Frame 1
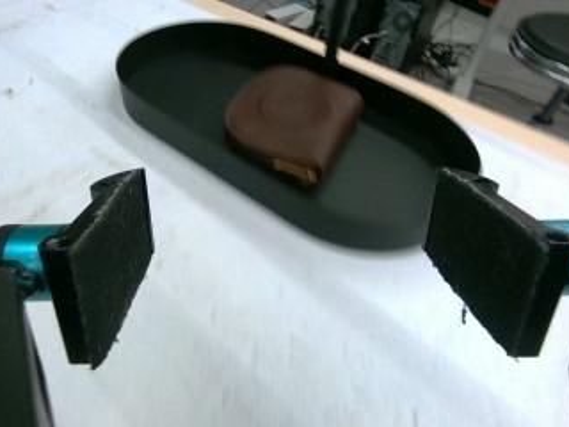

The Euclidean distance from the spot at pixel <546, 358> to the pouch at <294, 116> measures 20.3 cm.
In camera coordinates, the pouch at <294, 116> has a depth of 27.4 cm.
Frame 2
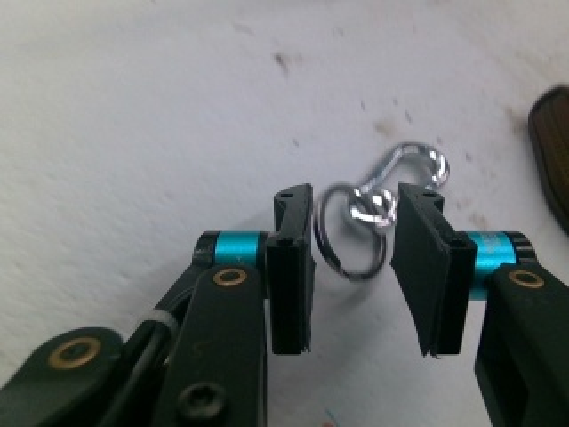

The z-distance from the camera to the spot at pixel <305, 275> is 7.4 cm.
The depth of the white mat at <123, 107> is 13.1 cm.
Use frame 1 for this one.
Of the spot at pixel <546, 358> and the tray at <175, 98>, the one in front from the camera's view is the spot at pixel <546, 358>.
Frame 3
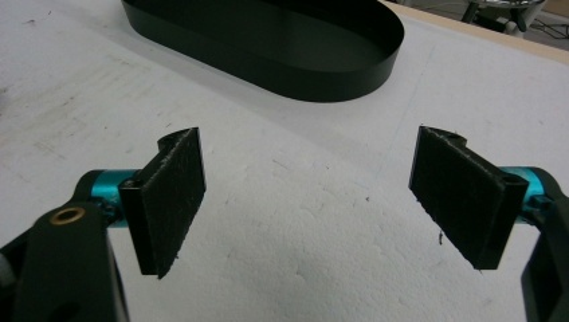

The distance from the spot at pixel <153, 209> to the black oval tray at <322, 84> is 17.4 cm.
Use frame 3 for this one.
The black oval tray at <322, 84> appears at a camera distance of 22.1 cm.
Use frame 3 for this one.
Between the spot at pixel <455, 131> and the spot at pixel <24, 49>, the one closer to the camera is the spot at pixel <455, 131>.
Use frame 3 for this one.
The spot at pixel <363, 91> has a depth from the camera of 23.7 cm.
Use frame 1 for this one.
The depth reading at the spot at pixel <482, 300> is 9.3 cm.
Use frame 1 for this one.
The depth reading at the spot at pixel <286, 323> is 20.1 cm.
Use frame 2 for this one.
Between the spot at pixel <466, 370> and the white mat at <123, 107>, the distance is 13.5 cm.
